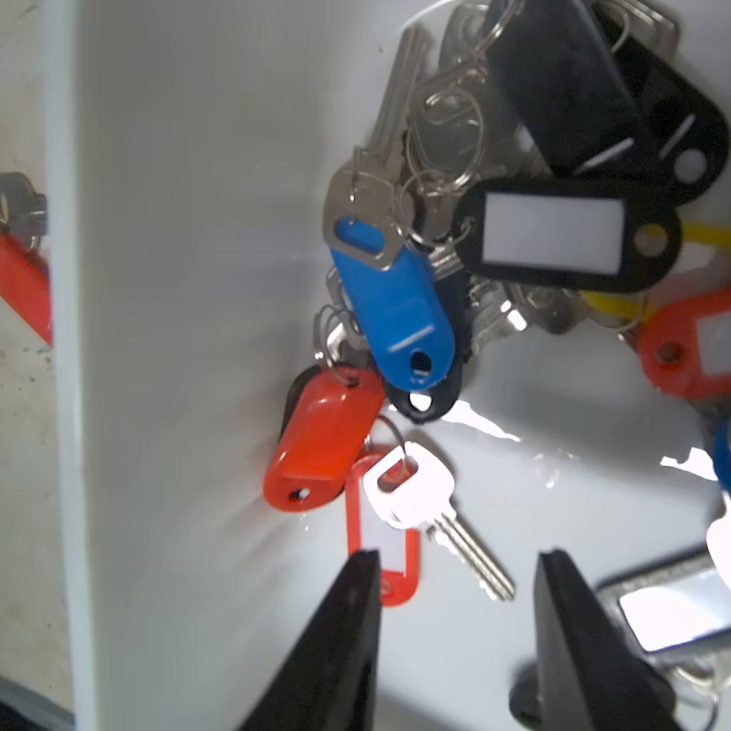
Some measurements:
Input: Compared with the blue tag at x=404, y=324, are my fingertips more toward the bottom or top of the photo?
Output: bottom
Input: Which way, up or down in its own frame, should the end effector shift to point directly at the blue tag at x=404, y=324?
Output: up
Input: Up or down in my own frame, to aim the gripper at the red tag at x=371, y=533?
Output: down
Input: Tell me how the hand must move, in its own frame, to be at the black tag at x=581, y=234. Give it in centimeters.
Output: right: 3.0, then up: 5.4, then forward: 3.6
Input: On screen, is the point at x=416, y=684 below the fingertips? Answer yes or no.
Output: yes
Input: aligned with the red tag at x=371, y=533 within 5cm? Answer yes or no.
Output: yes
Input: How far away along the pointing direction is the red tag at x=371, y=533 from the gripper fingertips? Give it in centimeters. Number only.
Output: 3.9
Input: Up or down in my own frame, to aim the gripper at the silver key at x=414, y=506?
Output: down
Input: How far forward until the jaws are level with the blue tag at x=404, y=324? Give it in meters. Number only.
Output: 0.041
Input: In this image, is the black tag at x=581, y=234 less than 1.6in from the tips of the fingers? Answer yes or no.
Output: no
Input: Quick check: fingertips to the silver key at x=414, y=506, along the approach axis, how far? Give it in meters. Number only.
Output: 0.037
